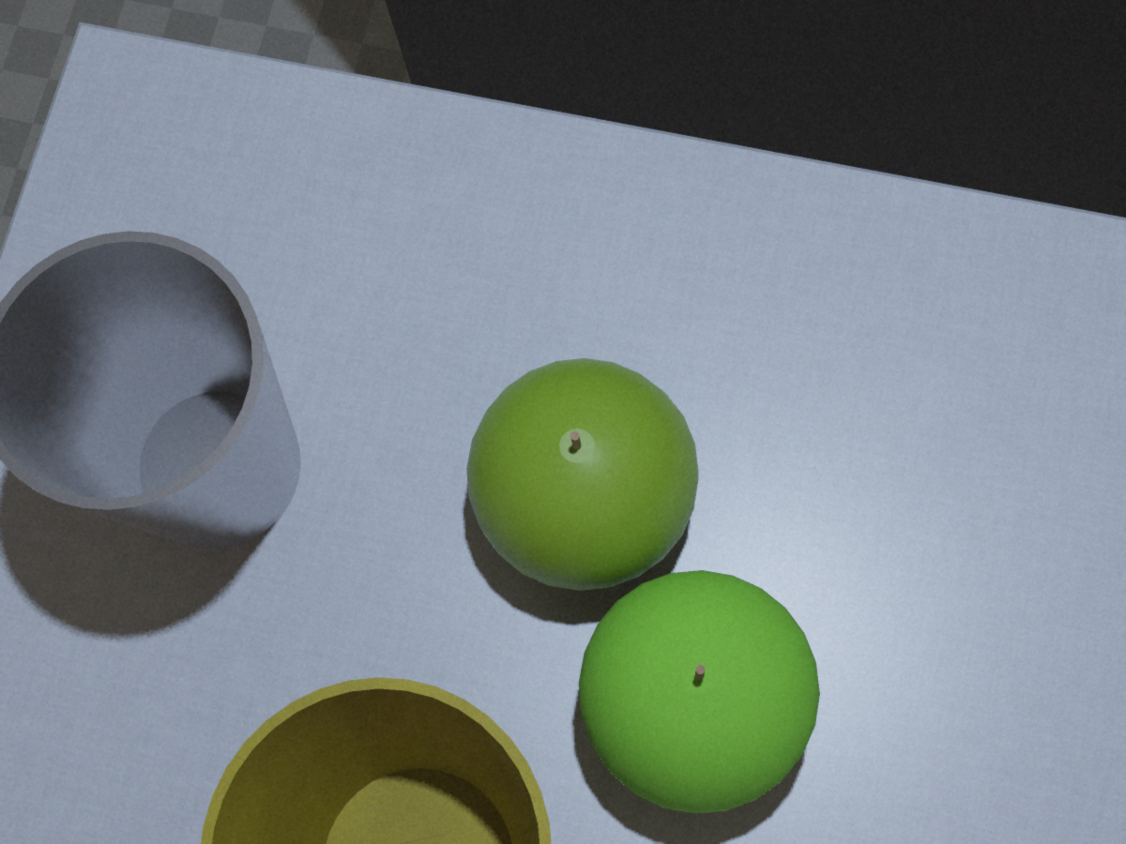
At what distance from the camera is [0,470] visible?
569 millimetres

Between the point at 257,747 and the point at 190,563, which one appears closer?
the point at 257,747

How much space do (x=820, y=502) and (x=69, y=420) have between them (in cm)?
23.1

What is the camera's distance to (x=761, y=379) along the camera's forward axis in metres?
0.561

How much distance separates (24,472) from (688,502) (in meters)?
0.186

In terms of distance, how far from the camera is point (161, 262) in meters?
0.484

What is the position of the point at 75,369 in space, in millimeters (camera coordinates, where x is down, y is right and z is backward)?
(-16, -144, -512)

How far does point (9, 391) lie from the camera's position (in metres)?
0.479

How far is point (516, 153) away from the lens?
589mm

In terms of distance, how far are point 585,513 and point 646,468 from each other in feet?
0.071

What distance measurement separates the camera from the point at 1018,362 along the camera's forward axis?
1.828 ft

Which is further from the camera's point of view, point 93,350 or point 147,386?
point 147,386

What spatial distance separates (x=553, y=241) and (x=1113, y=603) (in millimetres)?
213

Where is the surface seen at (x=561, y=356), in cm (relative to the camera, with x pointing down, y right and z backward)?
(-2.1, 0.0, -56.7)

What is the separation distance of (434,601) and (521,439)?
78 millimetres

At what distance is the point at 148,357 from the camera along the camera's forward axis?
21.10 inches

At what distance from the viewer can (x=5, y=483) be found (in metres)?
0.567

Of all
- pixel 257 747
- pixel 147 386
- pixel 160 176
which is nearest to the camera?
pixel 257 747

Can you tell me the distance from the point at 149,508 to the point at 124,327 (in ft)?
0.256

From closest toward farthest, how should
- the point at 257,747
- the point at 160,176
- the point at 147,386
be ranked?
1. the point at 257,747
2. the point at 147,386
3. the point at 160,176

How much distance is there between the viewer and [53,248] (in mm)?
590

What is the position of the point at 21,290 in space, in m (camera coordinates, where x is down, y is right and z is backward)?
(-0.036, -0.147, -0.473)
